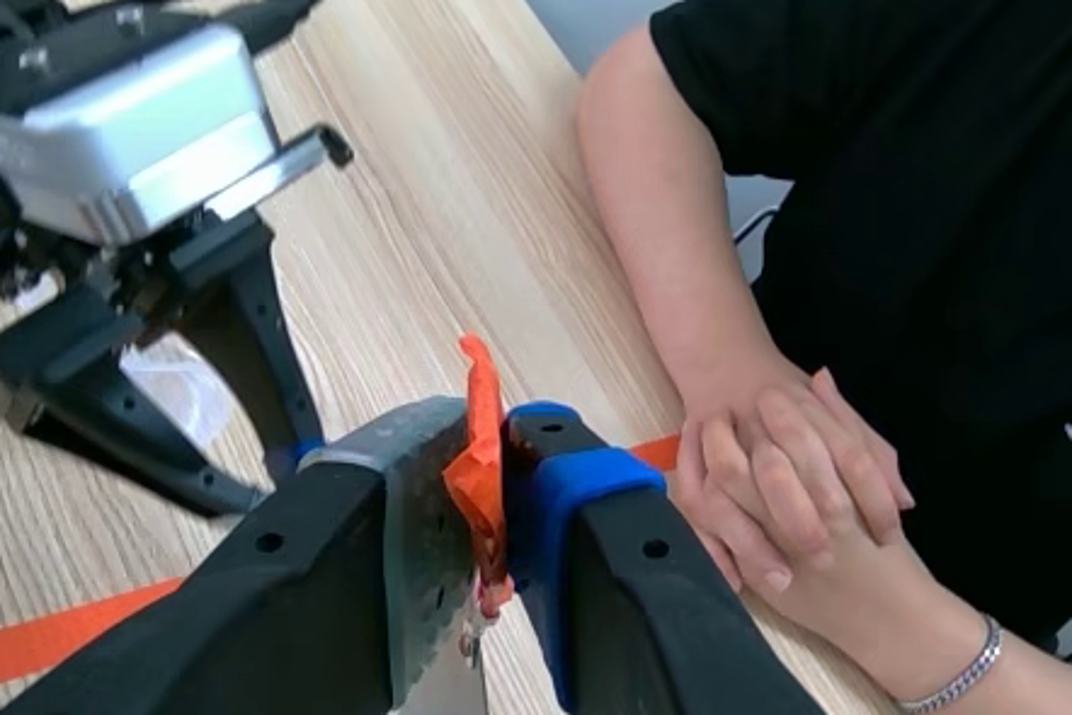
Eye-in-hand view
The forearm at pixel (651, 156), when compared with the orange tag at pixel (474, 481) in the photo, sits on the right.
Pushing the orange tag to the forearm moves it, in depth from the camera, farther
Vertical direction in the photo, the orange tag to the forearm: up.
